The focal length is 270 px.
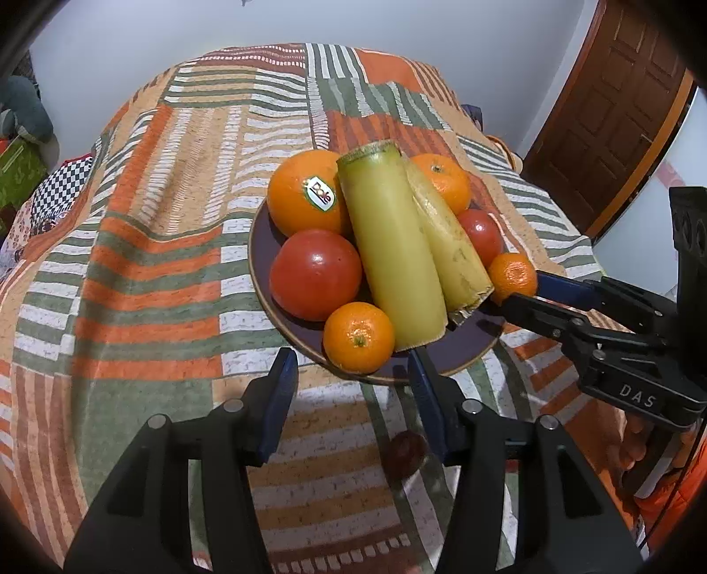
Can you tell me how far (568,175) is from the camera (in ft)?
4.525

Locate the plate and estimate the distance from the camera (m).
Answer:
(460, 353), 0.149 m

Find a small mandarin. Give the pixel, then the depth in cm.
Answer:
[358, 337], 11.8 cm

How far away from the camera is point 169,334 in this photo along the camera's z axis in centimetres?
13.7

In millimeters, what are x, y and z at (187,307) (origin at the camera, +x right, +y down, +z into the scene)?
(-106, 14, 148)

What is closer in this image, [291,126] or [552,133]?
[291,126]

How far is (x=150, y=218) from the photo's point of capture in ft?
0.533

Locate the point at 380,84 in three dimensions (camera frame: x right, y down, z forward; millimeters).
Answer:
(43, -331, 357)

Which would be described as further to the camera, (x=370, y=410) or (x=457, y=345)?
(x=457, y=345)

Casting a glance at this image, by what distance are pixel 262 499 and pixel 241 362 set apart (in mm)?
76

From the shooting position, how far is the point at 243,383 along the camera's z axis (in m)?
0.130

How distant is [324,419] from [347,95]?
389mm

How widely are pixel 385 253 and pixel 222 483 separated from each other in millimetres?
114

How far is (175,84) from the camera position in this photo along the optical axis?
223 mm

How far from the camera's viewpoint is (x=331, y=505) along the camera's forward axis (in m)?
0.101

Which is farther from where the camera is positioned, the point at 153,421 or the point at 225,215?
the point at 225,215

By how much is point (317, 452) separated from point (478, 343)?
0.113 metres

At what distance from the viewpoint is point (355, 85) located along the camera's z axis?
13.26 inches

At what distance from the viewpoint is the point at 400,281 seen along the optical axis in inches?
5.13
